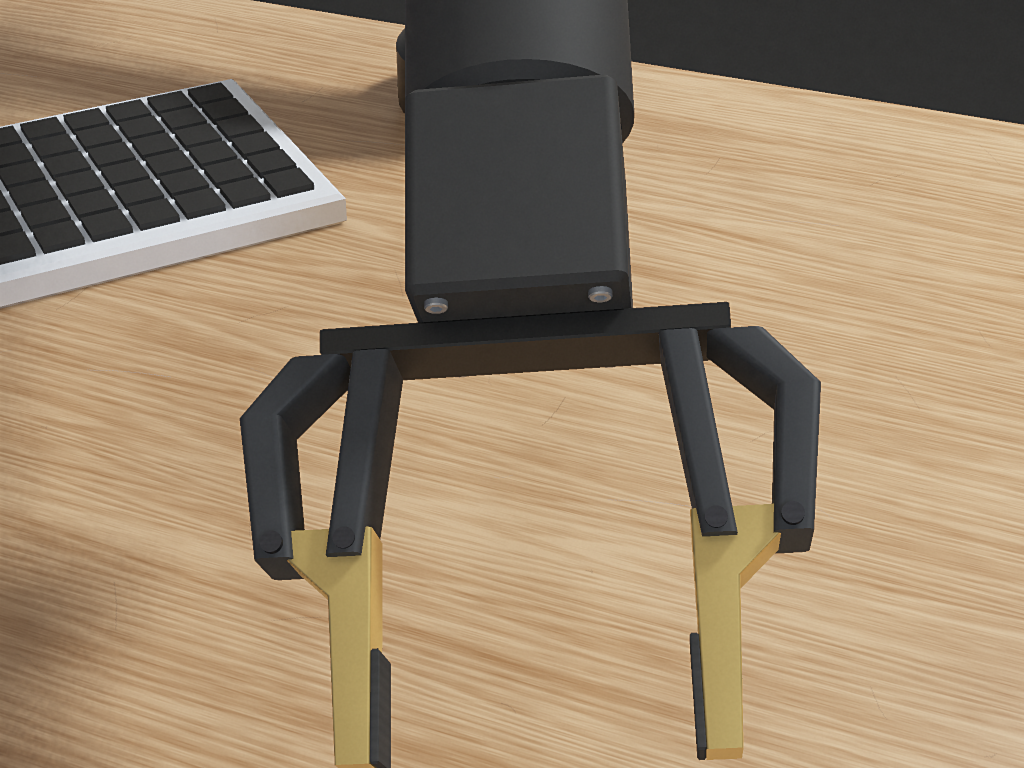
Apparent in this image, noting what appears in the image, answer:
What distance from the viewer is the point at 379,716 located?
0.315m

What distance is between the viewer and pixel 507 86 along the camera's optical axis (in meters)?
0.344

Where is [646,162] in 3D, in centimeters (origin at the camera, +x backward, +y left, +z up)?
(-70.9, -5.9, 9.7)

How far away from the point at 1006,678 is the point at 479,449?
18.3cm

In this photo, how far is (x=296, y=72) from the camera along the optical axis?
78.6 cm

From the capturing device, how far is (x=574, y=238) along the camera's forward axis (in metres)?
0.329

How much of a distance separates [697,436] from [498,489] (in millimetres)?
201

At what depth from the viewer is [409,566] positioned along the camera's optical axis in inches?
19.29

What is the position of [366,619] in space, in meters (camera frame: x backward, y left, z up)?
(-0.322, 0.029, -0.047)

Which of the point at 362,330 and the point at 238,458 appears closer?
the point at 362,330

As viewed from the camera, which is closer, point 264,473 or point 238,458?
point 264,473

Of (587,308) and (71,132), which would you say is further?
(71,132)

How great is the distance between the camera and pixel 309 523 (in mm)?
506

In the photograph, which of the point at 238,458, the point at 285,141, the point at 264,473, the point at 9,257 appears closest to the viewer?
the point at 264,473

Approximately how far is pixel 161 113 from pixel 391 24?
17.0 cm

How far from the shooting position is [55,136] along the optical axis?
691 mm

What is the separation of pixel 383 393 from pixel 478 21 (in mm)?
84

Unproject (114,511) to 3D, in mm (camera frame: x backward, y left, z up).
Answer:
(-511, 126, -40)

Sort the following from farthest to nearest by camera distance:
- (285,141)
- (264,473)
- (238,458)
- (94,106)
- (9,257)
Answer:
1. (94,106)
2. (285,141)
3. (9,257)
4. (238,458)
5. (264,473)

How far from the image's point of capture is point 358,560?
0.326 metres

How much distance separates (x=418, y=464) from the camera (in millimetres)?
531

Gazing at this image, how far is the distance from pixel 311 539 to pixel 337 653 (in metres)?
0.024

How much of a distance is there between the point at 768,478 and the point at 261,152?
0.277 metres
